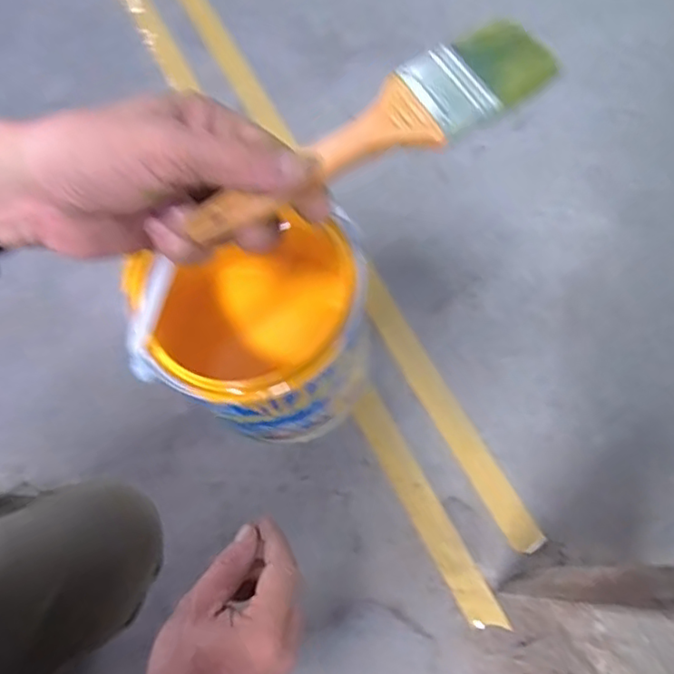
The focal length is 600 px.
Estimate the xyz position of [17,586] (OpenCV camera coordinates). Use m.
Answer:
(-0.239, 0.187, 0.447)

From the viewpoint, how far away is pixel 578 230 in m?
1.056

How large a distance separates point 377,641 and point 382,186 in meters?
0.707

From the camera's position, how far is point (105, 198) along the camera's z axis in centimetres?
25.0

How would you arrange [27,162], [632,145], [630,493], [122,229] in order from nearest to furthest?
[27,162] < [122,229] < [630,493] < [632,145]

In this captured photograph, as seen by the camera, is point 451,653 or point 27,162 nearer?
point 27,162

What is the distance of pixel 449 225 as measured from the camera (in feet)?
3.363

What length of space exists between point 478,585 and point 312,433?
0.436 meters

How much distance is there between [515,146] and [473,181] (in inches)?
4.84

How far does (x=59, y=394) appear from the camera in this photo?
0.925 metres

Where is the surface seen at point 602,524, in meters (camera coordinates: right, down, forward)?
(0.375, 0.265, 0.851)

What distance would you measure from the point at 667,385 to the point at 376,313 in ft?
1.526

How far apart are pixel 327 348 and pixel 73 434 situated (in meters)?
0.668

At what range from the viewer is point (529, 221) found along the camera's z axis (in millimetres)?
1046

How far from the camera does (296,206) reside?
0.272 meters

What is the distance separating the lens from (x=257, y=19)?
1334 millimetres

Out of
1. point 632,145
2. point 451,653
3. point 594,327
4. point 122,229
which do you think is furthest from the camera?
point 632,145

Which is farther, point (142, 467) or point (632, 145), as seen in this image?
point (632, 145)

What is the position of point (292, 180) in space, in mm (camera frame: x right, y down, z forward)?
(-19, -68, 262)

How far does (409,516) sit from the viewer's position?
2.821ft

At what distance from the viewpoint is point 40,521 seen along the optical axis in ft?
1.559

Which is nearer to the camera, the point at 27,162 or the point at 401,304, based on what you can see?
the point at 27,162

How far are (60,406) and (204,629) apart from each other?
666 millimetres
